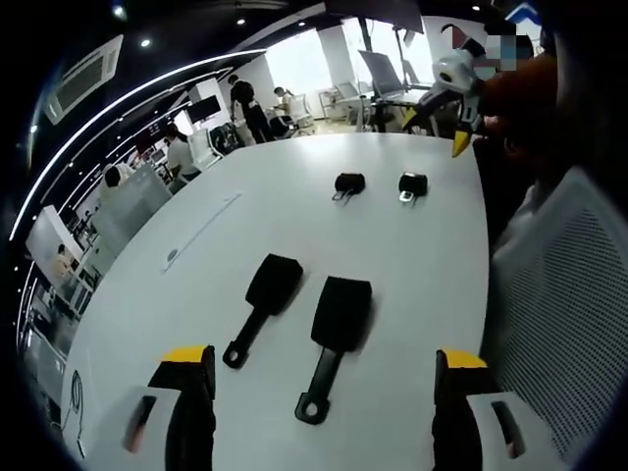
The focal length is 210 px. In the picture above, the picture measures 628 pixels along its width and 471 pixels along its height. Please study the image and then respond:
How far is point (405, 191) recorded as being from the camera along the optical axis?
0.342 metres

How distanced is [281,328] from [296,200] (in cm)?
26.5

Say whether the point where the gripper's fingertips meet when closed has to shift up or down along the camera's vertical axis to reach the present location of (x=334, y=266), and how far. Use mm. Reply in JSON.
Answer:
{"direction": "up", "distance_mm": 37}

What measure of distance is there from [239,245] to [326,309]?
231 mm

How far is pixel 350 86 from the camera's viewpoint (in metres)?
1.841

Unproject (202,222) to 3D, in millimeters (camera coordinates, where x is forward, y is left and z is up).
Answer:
(474, 316, 73)

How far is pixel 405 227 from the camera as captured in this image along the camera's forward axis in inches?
11.42

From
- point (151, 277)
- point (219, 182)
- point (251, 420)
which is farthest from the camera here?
point (219, 182)

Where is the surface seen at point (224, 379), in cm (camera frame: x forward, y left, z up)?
(19.4, 12.0, -15.6)

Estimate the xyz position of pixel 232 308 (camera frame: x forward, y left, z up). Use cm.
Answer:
(26.5, 12.9, -8.2)

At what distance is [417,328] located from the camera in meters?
0.191

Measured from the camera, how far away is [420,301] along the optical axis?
0.210 meters

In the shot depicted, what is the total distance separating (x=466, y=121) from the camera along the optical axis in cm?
24.3

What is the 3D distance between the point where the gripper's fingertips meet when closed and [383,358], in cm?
9.8

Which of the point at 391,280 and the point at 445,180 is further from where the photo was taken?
the point at 445,180

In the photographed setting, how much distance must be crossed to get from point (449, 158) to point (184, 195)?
93.9 centimetres

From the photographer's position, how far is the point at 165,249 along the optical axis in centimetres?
44.4

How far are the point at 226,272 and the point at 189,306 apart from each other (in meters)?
0.090

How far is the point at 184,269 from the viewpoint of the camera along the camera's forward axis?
0.359 m

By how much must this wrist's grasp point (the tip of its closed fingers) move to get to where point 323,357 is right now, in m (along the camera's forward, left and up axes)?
(0.074, 0.004, -0.050)

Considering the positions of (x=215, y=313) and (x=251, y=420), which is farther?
(x=215, y=313)

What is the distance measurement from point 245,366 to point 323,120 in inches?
169.86

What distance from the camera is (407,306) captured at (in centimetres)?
21.0

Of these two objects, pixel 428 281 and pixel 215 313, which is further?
pixel 215 313

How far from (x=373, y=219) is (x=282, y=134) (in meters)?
3.096

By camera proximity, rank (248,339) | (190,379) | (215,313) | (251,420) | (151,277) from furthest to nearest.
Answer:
(151,277) > (215,313) > (248,339) > (251,420) > (190,379)

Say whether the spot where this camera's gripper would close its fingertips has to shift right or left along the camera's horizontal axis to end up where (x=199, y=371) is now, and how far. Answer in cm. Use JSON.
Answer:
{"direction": "left", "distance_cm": 5.9}
